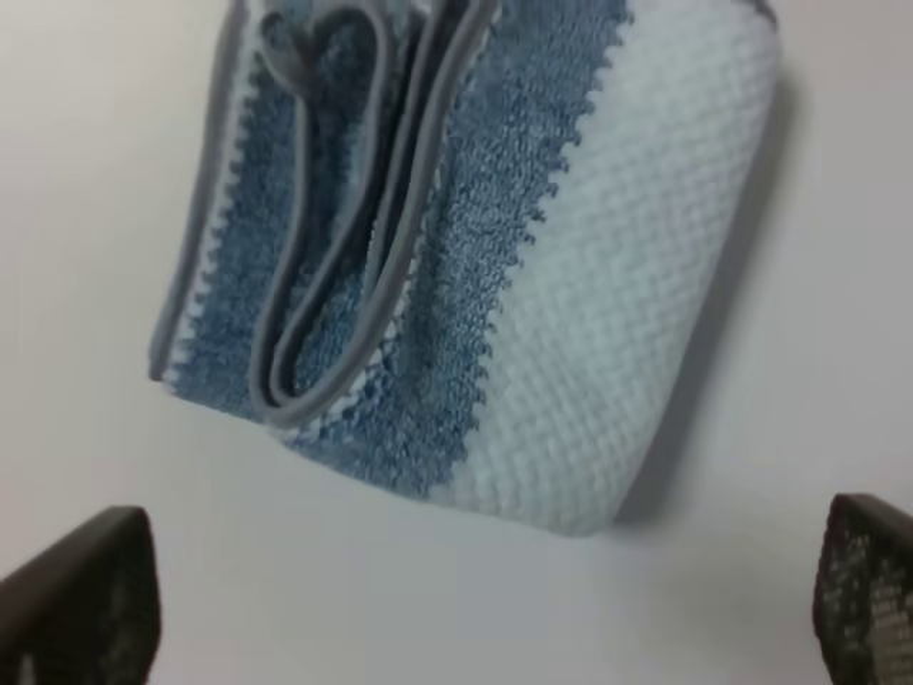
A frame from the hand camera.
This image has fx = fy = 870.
(1) Would you say the towel at (471, 257) is less than 70 mm from the gripper's fingertips?
Solution: no
